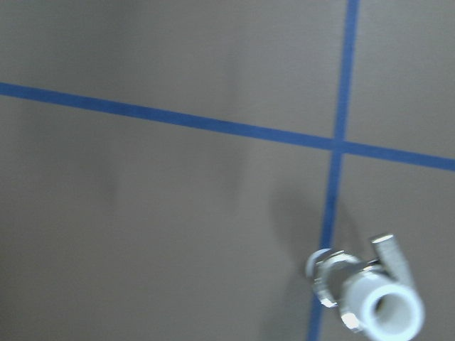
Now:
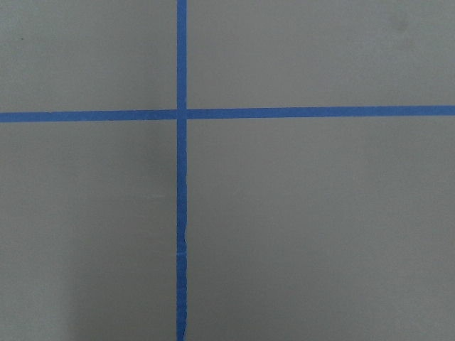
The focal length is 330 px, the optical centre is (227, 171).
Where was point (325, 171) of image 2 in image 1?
[9, 163]
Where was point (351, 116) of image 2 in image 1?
[54, 101]
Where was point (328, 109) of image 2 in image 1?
[28, 88]
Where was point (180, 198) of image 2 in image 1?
out of view
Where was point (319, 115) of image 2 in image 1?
[15, 93]
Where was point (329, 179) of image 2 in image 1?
[12, 173]
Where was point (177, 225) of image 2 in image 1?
out of view
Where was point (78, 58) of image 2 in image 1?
out of view
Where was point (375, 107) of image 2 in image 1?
[86, 96]
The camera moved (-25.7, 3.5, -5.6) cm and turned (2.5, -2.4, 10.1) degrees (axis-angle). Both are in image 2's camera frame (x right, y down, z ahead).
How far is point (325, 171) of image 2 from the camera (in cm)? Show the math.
Same point in image 1: (9, 163)
Lens distortion: small
Without the rotation = (9, 163) rotated by (-2.5, 2.4, -10.1) degrees = (31, 214)
Disparity in x = 31 - 325 = -294 px
Pixels from centre = 31 - 227 = -196 px
Depth = (focal length * move right - pixels from centre * move ahead) / disparity = (330 * (-25.7) - (-196) * (-5.6)) / (-294) = (-8481 - 1097.6) / (-294) = -9578.6 / (-294) = 32.6 cm
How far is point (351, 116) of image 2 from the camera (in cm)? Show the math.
Same point in image 1: (54, 101)
Lens distortion: small
Without the rotation = (54, 101) rotated by (-2.5, 2.4, -10.1) degrees = (64, 146)
Disparity in x = 64 - 351 = -287 px
Pixels from centre = 64 - 227 = -163 px
Depth = (focal length * move right - pixels from centre * move ahead) / disparity = (330 * (-25.7) - (-163) * (-5.6)) / (-287) = (-8481 - 912.8) / (-287) = -9393.8 / (-287) = 32.7 cm
